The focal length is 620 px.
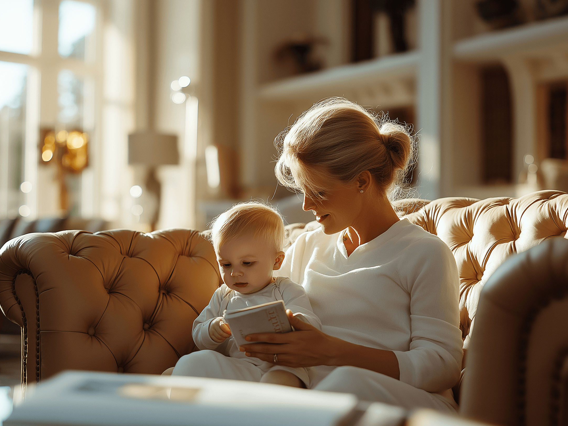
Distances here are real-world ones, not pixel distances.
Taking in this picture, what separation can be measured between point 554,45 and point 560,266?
4.39 m

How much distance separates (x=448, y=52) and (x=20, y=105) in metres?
4.73

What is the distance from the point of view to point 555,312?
94 cm

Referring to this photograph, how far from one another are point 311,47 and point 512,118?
2404mm

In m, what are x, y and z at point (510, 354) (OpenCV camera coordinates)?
(0.34, 0.22, 0.96)

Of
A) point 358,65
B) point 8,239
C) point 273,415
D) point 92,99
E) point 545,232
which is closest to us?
point 273,415

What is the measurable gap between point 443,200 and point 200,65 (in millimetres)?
5350

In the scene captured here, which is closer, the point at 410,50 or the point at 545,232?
the point at 545,232

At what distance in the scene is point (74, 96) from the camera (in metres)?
7.28

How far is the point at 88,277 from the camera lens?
1.66m

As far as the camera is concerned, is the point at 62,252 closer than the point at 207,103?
Yes

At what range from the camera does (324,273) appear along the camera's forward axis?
160 cm

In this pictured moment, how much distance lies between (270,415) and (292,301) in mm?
703

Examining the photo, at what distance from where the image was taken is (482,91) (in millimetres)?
5644

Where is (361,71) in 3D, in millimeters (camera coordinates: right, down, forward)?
(737, -1352, 5942)

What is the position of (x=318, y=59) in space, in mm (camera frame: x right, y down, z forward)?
(393, -1762, 7113)

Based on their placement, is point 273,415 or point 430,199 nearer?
point 273,415

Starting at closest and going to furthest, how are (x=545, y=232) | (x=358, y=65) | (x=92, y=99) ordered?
(x=545, y=232) → (x=358, y=65) → (x=92, y=99)

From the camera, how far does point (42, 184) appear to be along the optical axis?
22.9 ft

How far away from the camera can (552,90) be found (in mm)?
5265

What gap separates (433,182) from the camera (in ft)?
17.5

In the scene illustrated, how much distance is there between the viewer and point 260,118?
6972mm

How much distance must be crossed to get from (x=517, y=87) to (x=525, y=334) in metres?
4.74
